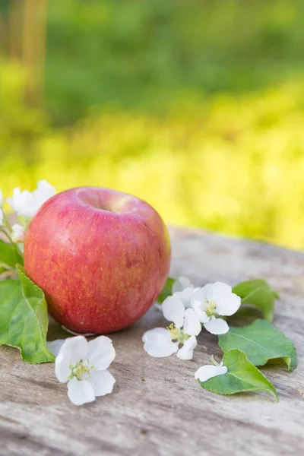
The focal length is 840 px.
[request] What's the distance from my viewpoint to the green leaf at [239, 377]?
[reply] 425 mm
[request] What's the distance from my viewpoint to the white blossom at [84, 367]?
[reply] 422 mm
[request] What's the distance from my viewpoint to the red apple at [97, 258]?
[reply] 454 mm
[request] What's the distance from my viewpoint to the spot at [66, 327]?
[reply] 485 mm
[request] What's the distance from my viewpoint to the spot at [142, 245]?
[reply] 462 mm
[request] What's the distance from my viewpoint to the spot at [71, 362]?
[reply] 420 mm
